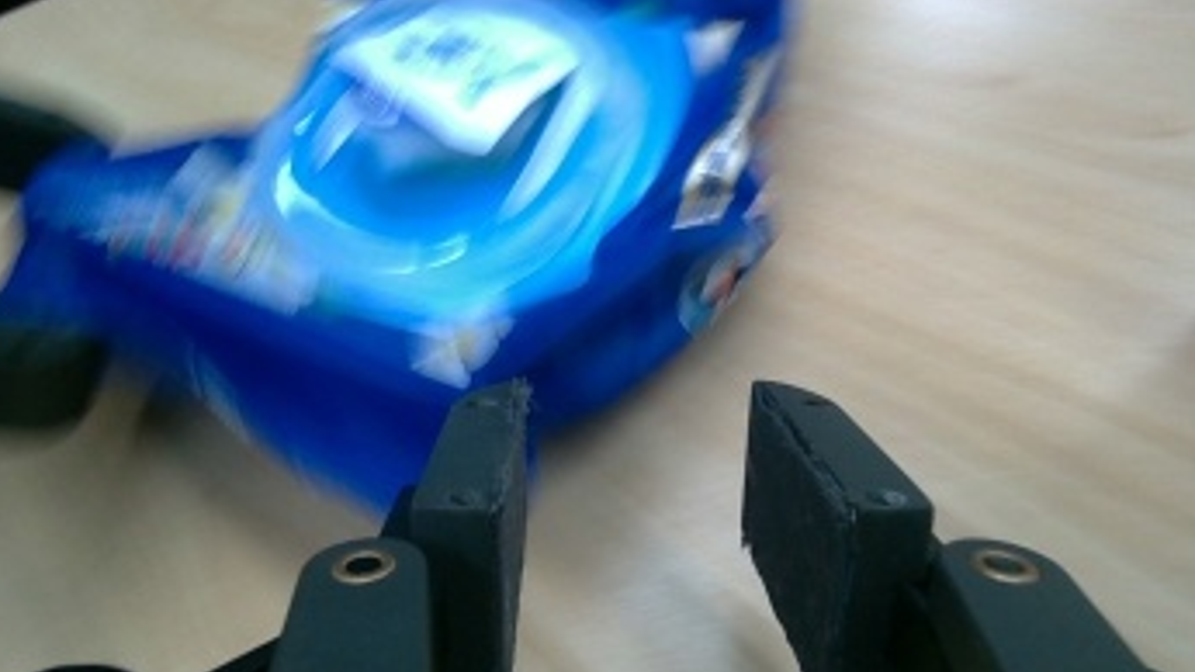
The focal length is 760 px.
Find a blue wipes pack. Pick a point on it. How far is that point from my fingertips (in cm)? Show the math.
Where the fingertips would meet: pixel (635, 442), depth: about 11.2 cm
Blue wipes pack: pixel (479, 219), depth: about 15.5 cm
Ahead = object depth - fingertip depth = 15.5 - 11.2 = 4.3 cm
Right of the fingertips: about -2.9 cm
Down from the fingertips: about -4.3 cm
Total distance = sqrt(ahead^2 + right^2 + down^2) = sqrt(4.3^2 + (-2.9)^2 + (-4.3)^2) = 6.7 cm
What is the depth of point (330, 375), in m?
0.133
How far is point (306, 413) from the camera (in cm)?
13.7
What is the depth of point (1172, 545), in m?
0.122
